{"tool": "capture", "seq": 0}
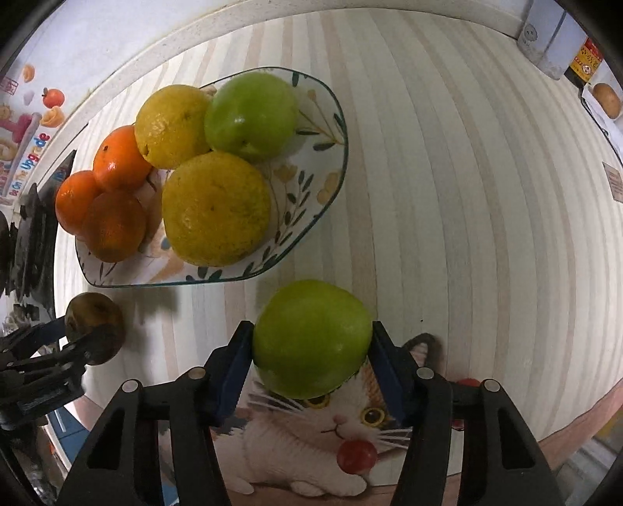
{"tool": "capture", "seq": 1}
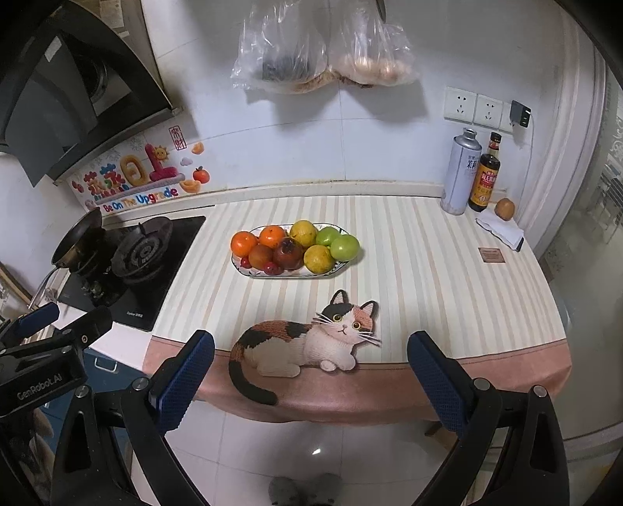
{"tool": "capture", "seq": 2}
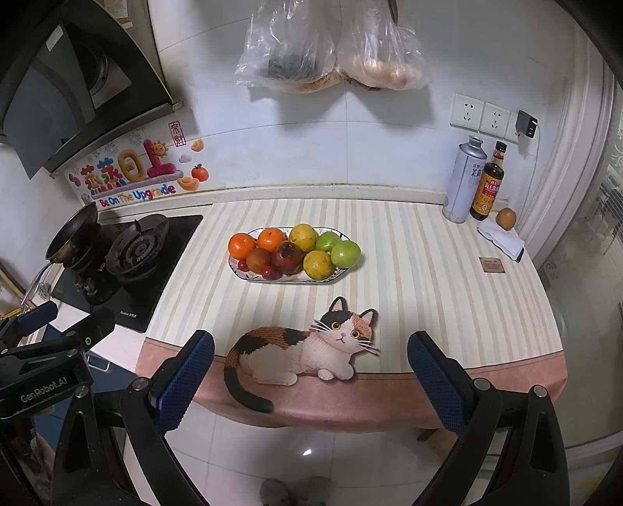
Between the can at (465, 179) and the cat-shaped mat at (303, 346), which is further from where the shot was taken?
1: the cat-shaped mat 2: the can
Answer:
2
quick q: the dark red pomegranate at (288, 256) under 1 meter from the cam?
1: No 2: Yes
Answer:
2
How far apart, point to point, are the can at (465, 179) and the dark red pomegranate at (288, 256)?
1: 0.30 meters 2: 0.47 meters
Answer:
2
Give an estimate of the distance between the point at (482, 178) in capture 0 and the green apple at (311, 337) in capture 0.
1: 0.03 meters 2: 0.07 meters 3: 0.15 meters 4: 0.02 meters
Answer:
3
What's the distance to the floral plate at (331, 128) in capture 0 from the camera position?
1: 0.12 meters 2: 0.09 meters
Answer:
1
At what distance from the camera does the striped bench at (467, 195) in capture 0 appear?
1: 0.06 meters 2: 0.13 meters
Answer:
2
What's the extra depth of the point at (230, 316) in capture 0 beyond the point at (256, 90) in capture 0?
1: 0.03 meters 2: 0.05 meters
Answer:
2
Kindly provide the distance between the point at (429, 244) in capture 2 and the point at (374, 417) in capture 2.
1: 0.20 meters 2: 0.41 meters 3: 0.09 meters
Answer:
2
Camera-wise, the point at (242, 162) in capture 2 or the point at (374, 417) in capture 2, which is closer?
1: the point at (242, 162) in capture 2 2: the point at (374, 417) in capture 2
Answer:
2
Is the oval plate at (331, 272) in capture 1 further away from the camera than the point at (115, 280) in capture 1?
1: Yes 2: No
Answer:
2
